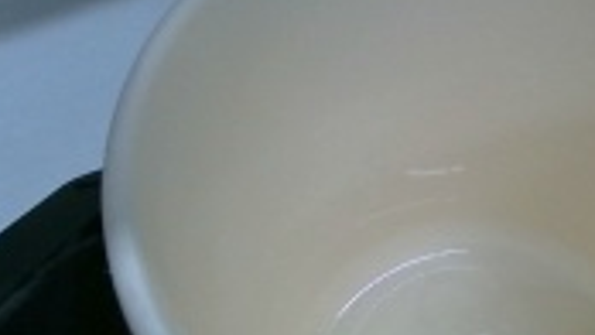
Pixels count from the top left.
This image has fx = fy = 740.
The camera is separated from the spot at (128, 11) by 0.192 m.
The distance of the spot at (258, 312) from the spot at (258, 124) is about 0.027 m.
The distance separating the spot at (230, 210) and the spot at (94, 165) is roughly 0.080 m.
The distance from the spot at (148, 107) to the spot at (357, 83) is 0.033 m.
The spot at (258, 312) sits 0.104 m from the camera.
